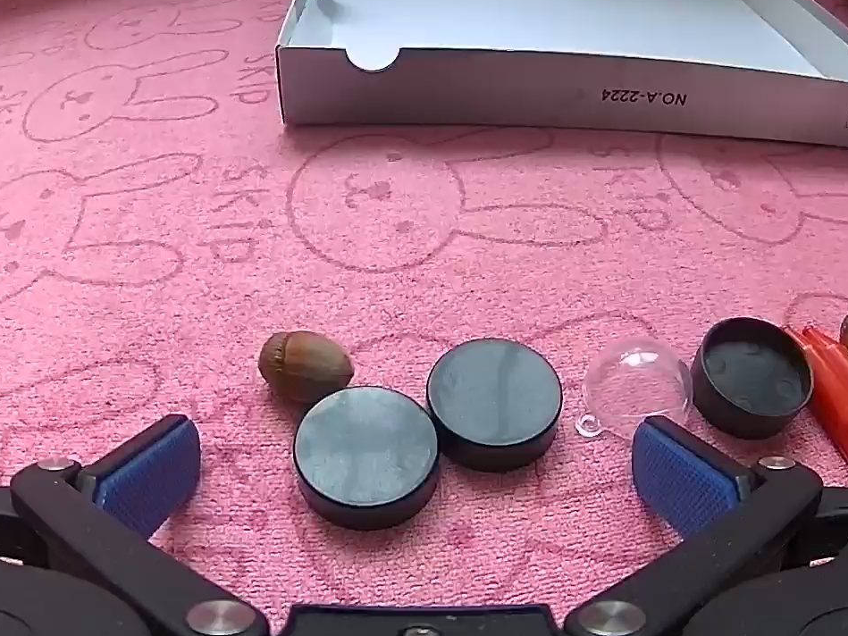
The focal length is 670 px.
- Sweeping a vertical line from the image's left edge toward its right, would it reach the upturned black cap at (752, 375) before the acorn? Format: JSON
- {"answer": "no"}
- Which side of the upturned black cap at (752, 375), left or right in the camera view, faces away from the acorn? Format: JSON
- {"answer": "right"}
